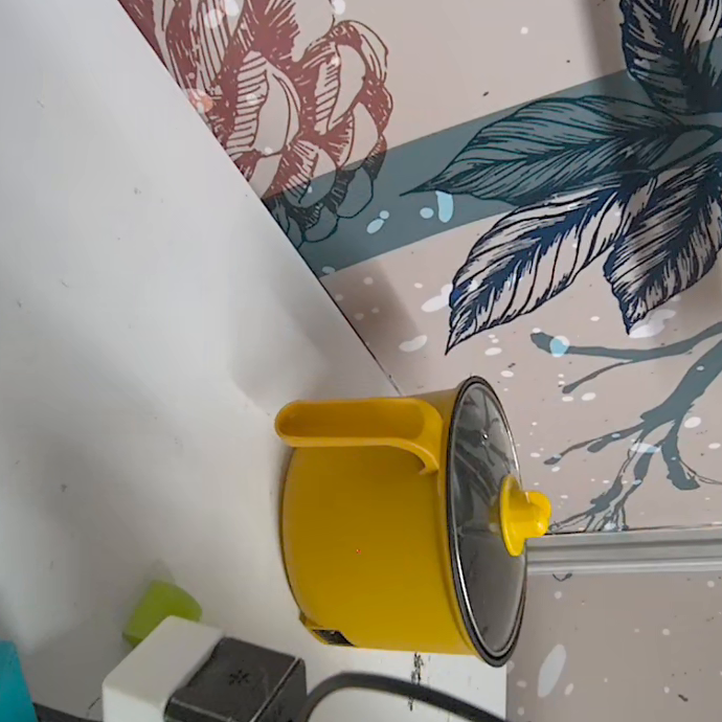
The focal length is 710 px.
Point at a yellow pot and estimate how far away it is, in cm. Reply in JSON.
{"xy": [407, 515], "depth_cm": 40.7}
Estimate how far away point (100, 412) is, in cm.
33.4
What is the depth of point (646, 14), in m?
0.399
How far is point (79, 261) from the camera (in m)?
0.334
